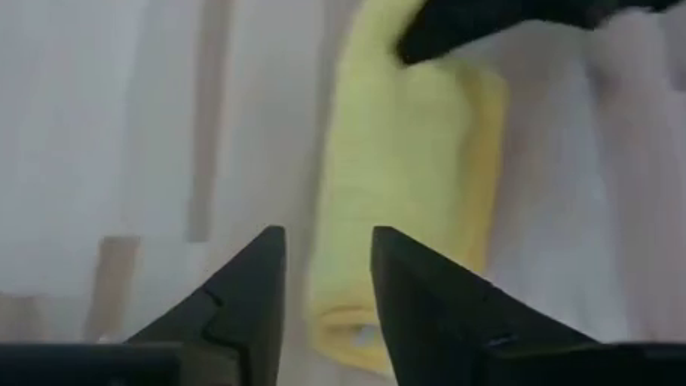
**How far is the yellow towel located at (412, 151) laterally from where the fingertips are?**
Right by 47mm

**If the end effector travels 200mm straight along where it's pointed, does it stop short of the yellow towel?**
No

